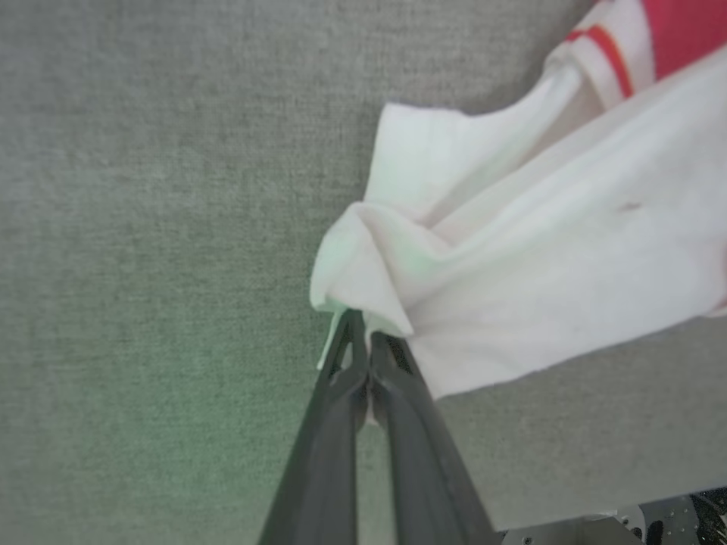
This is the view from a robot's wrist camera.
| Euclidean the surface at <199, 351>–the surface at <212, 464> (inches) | 1.4 |
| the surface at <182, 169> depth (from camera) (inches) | 3.9 |
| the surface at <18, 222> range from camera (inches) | 3.8 |
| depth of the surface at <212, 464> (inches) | 4.4 |
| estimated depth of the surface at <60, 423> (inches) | 4.3 |
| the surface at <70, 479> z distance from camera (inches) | 4.4 |
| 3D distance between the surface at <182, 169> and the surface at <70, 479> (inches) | 3.9 |
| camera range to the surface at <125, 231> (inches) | 4.0 |
